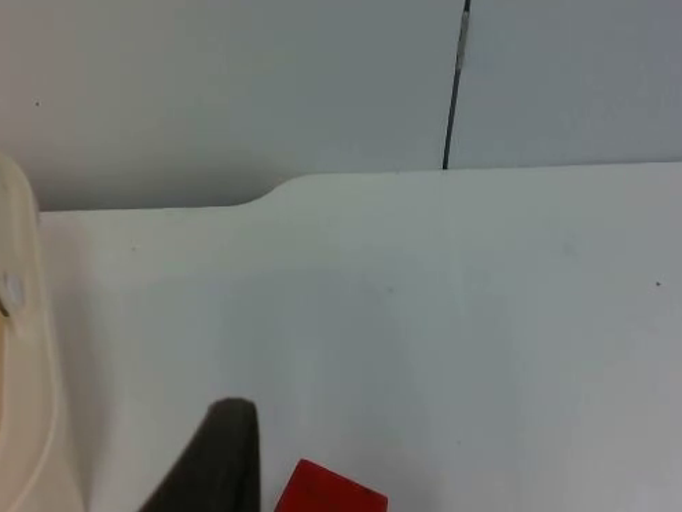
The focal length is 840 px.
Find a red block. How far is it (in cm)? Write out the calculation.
Position in the image: (323, 511)
Endpoints: (279, 498), (387, 498)
Apparent size = 387 − 279 = 108 px
Physical size ≈ 5.4 cm
Distance from the camera = focal length × physical size / apparent size = 840 × 5.4 / 108 = 42.0 cm
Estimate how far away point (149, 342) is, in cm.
54.9
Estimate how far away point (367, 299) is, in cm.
56.2
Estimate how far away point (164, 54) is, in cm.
55.0
